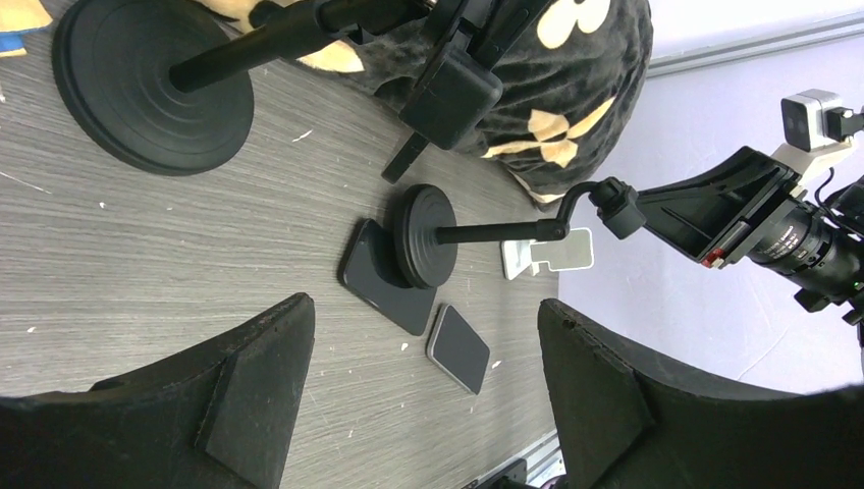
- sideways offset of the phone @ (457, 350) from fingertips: 0.036 metres to the right
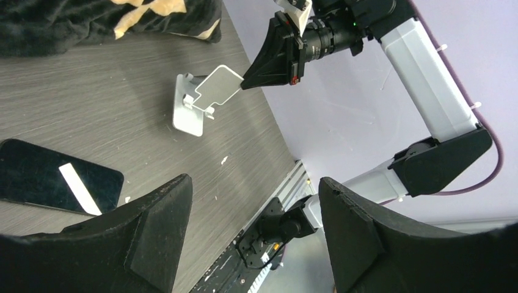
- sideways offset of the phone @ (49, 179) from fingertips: 0.262 metres to the left
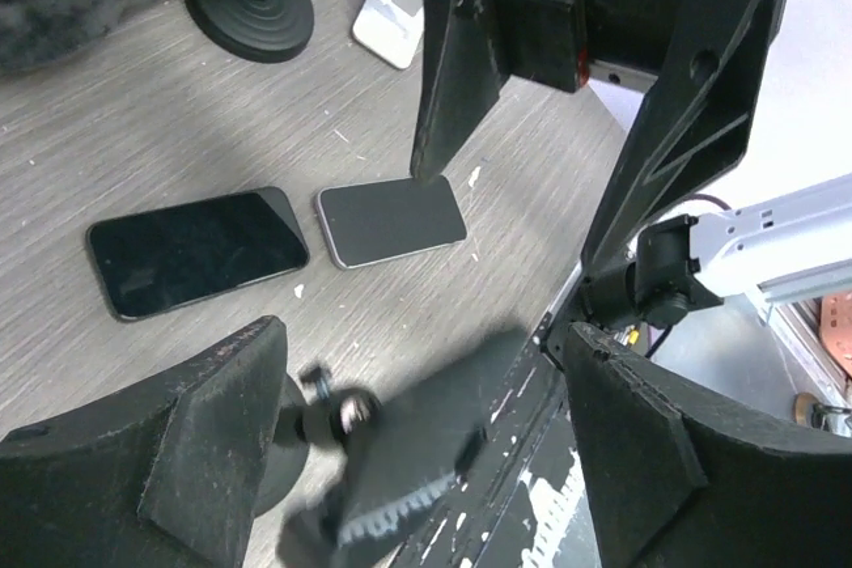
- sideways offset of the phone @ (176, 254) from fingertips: 0.176 metres to the left
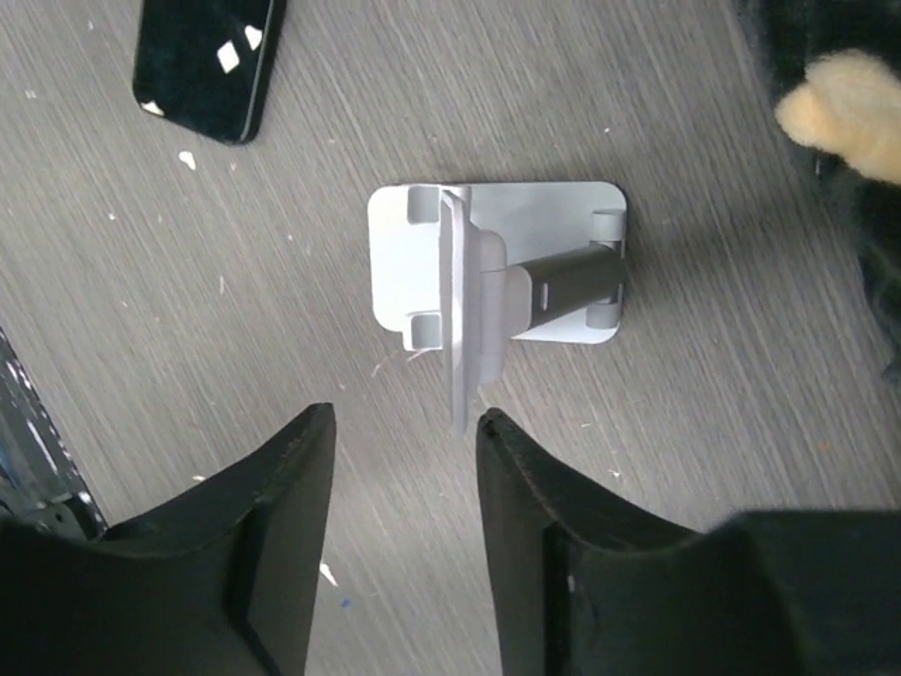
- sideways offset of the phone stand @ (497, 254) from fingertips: 0.026 metres to the right
